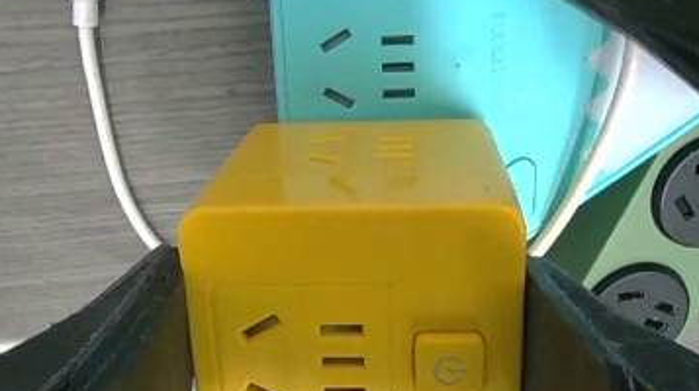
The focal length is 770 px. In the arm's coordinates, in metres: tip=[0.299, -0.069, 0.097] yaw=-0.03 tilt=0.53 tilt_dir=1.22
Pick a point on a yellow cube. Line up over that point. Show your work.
Yellow cube: pixel (353, 253)
Where the gripper would land: (356, 264)
Error right in the image ≈ -0.003 m
Error up in the image ≈ 0.012 m
Image right, in the arm's axes = (cos(yaw), sin(yaw)) = (cos(-0.03), sin(-0.03)) = (1.000, -0.030)
Image up, in the arm's axes = (-sin(yaw), cos(yaw)) = (0.030, 1.000)
Move = error right × image right + error up × image up = -0.003 × (1.000, -0.030) + 0.012 × (0.030, 1.000) = (-0.003, 0.012) m
Goal = tip + move = (0.299, -0.069) + (-0.003, 0.012) = (0.296, -0.057) m
Distance to move = √((-0.003)² + 0.012²) = 0.012 m
Lined up to begin with (within 0.02 m)? 0.012 < 0.02, so yes
